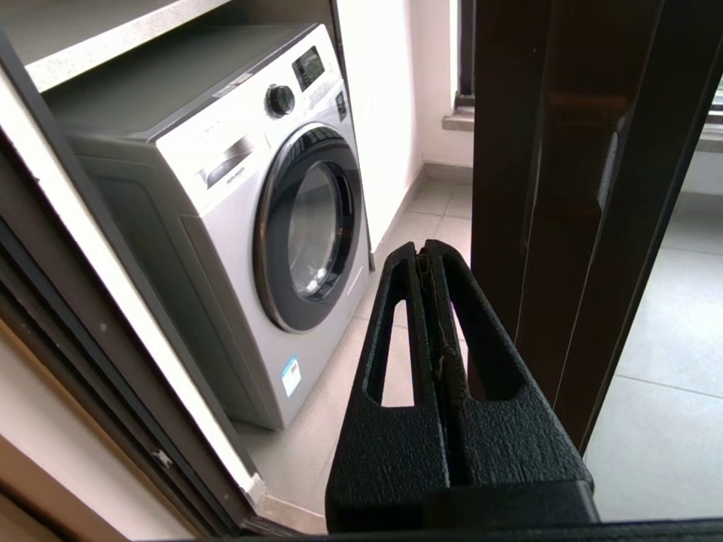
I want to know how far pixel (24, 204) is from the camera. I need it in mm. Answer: 562 mm
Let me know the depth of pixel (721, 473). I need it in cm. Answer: 115.8 cm
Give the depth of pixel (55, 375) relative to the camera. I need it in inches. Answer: 25.4 in
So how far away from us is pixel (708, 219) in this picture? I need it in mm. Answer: 1889 mm
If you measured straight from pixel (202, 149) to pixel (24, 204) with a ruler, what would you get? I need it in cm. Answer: 33.6 cm
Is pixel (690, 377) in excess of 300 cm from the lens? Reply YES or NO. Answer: NO
